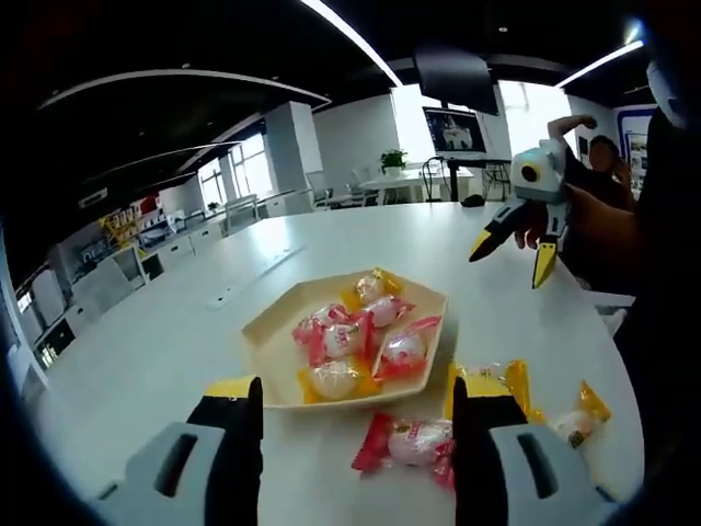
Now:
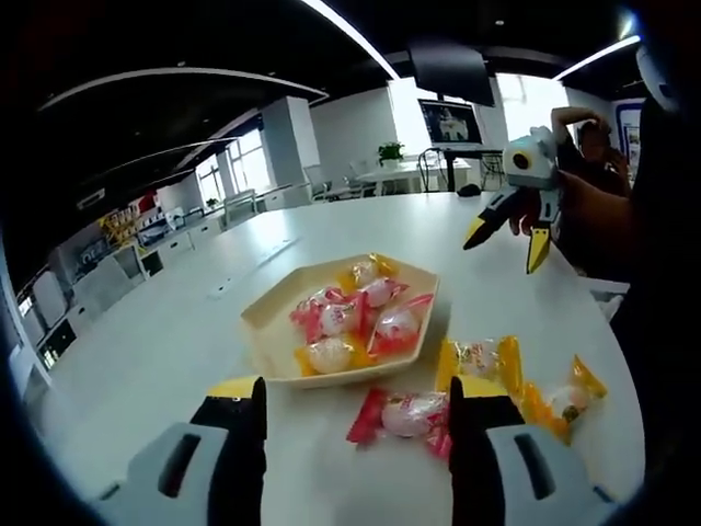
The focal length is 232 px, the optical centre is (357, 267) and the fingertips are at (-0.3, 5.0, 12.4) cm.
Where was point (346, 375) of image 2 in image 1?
[351, 402]
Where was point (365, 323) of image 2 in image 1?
[370, 345]
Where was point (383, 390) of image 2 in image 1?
[389, 415]
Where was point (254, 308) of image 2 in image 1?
[255, 324]
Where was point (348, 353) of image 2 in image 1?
[353, 379]
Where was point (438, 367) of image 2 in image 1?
[446, 394]
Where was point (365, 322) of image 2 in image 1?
[370, 343]
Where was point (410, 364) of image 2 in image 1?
[418, 393]
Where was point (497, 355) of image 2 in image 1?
[505, 380]
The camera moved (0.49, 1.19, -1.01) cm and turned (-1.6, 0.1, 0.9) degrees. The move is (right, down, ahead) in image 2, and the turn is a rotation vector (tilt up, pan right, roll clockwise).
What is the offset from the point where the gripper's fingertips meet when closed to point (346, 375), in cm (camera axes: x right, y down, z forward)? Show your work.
Match in image 1: (351, 402)
Lens distortion: too large to triangulate
Estimated depth ~ 14.3 cm
Right of the camera ~ -0.7 cm
Down from the camera ~ 7.2 cm
Offset = (right, down, depth) - fingertips = (-0.7, 7.2, 14.3) - (-0.3, 5.0, 12.4) = (-0.4, 2.2, 1.9) cm
Between the fingers? no
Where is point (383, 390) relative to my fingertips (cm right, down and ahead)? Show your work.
Match in image 1: (389, 415)
Lens distortion: too large to triangulate
Estimated depth ~ 15.9 cm
Right of the camera ~ 2.0 cm
Down from the camera ~ 9.4 cm
Offset = (right, down, depth) - fingertips = (2.0, 9.4, 15.9) - (-0.3, 5.0, 12.4) = (2.3, 4.4, 3.5) cm
Between the fingers? no
